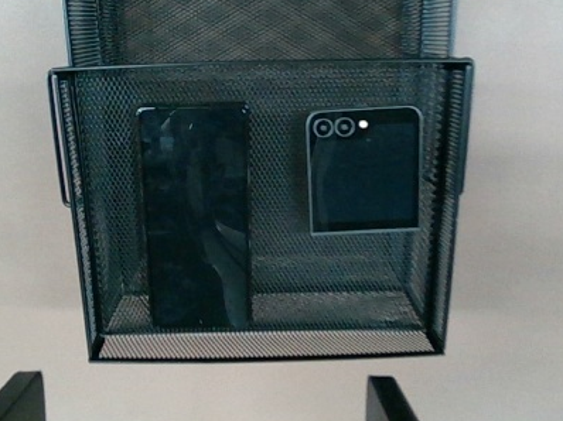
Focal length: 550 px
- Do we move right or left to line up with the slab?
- left
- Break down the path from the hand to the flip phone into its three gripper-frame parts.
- 3.5 inches to the right / 2.0 inches up / 7.5 inches forward
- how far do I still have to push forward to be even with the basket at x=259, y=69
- roughly 7.5 inches
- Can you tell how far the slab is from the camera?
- roughly 14.2 inches
